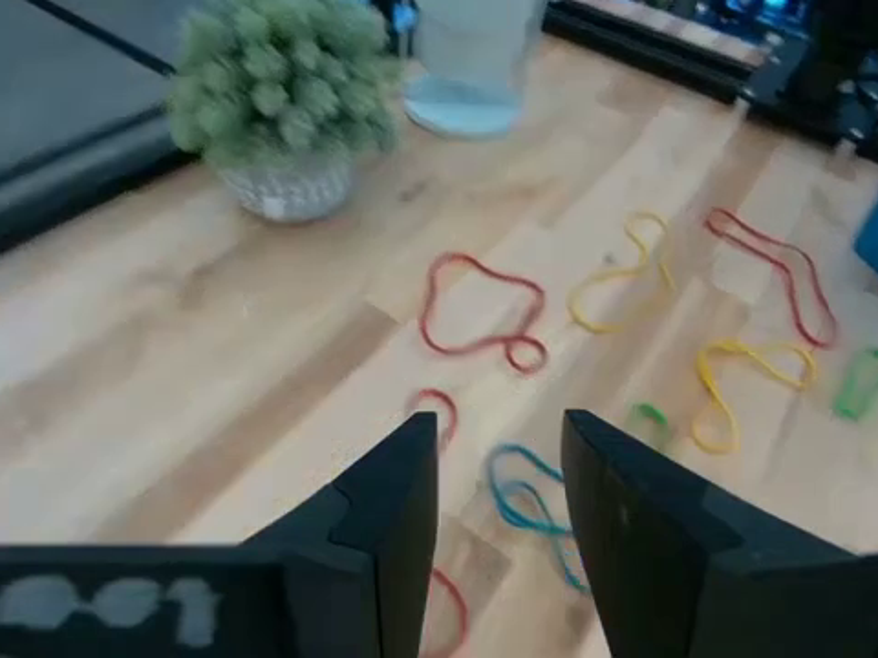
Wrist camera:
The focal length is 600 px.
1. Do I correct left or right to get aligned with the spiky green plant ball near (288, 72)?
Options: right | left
left
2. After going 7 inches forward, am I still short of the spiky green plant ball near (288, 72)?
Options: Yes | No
Yes
